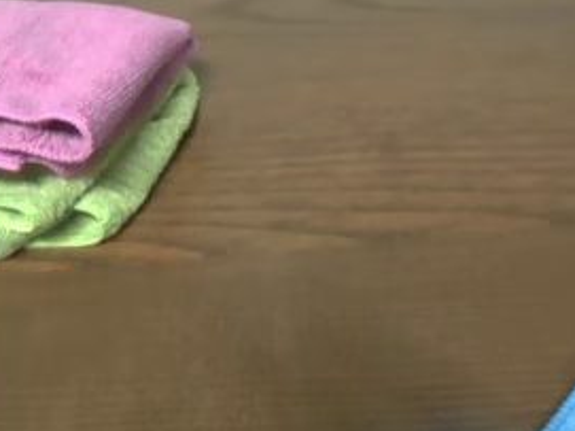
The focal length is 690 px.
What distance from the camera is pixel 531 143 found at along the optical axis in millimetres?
361

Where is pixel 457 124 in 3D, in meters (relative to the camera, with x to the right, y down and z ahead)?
(0.092, -0.048, 0.379)

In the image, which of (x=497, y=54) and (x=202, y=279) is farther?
(x=497, y=54)

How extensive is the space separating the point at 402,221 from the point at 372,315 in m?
0.059

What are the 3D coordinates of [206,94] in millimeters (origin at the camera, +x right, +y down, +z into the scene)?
(-48, -72, 423)

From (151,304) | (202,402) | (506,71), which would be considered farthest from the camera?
(506,71)

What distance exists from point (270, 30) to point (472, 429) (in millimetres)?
320

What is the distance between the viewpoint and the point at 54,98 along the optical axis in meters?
0.301

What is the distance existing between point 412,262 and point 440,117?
11.3cm

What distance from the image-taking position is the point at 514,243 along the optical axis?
0.307m

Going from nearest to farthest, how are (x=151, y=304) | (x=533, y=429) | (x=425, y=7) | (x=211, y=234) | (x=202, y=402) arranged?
(x=533, y=429)
(x=202, y=402)
(x=151, y=304)
(x=211, y=234)
(x=425, y=7)

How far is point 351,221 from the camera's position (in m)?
0.327

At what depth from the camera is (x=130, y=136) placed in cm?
34.4

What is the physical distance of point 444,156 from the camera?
0.359 meters

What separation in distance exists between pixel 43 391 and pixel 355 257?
5.62 inches

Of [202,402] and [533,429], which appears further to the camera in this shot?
[202,402]

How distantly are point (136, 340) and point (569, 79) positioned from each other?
0.284m

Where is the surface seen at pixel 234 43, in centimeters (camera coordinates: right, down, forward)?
(-3.5, -11.2, 46.6)

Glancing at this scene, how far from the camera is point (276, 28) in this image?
18.76 inches

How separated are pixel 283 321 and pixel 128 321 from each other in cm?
6.6

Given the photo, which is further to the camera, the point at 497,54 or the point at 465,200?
the point at 497,54

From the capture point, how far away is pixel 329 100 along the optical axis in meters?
0.406

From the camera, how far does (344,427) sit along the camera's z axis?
9.59 inches
